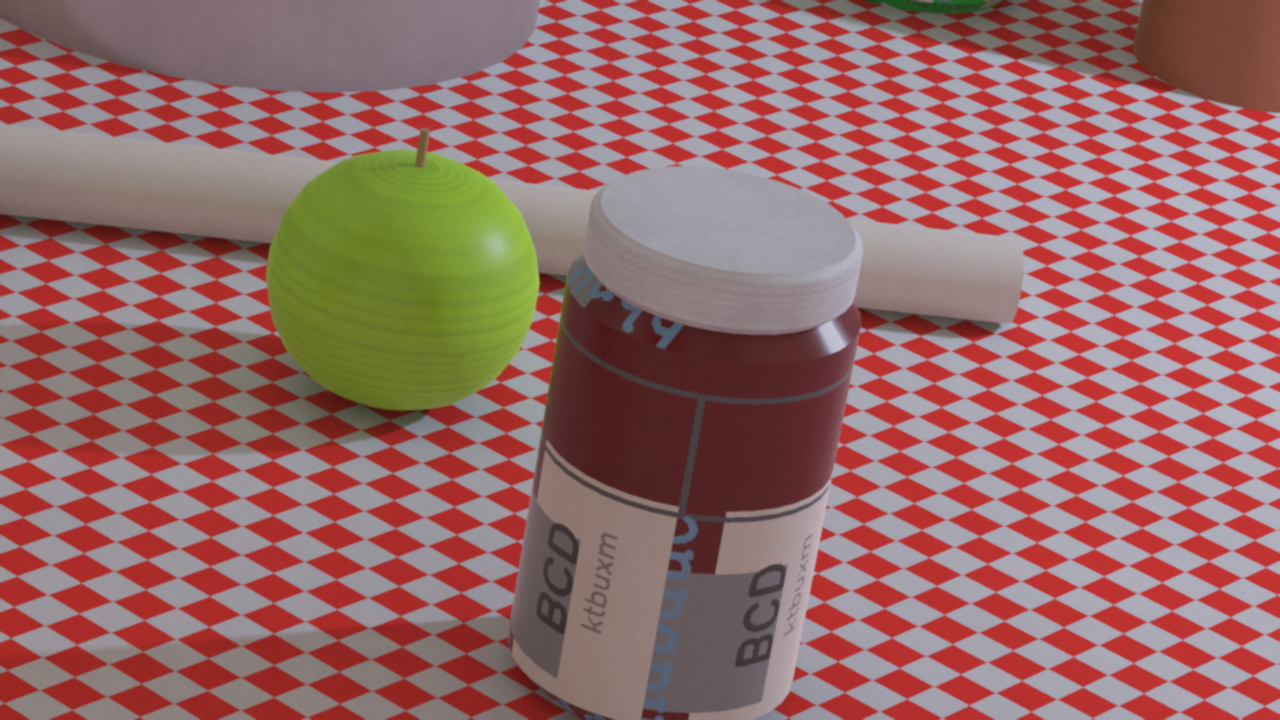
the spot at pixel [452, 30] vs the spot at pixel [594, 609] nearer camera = the spot at pixel [594, 609]
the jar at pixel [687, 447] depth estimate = 107 centimetres
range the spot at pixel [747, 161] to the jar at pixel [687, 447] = 38 centimetres
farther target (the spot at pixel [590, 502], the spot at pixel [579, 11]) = the spot at pixel [579, 11]
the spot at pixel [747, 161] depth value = 145 centimetres
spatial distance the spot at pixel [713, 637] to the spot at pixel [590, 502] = 4 centimetres
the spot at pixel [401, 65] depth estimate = 145 centimetres
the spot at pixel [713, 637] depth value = 110 centimetres
